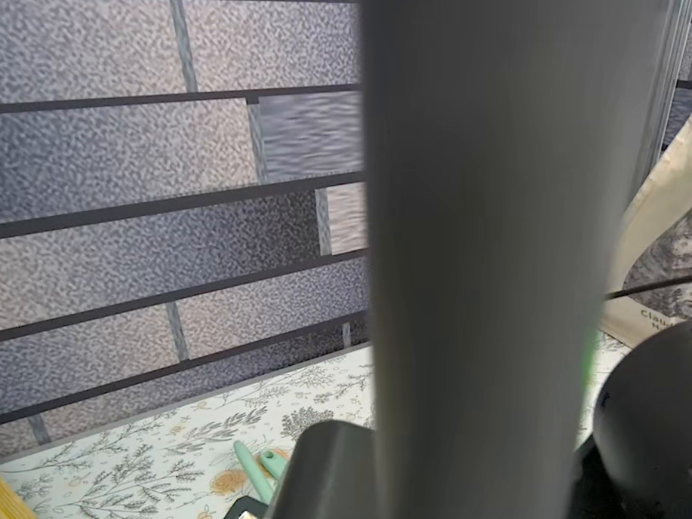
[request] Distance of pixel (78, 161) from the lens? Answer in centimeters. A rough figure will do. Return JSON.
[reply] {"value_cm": 51}
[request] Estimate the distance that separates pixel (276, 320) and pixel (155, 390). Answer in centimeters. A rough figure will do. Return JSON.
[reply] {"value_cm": 16}
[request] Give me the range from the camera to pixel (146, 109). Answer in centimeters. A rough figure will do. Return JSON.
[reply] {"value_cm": 52}
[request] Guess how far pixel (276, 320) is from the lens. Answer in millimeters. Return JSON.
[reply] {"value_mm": 649}
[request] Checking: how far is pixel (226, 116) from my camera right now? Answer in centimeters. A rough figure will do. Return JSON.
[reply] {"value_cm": 56}
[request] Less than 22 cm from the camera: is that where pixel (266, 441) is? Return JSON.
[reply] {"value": false}
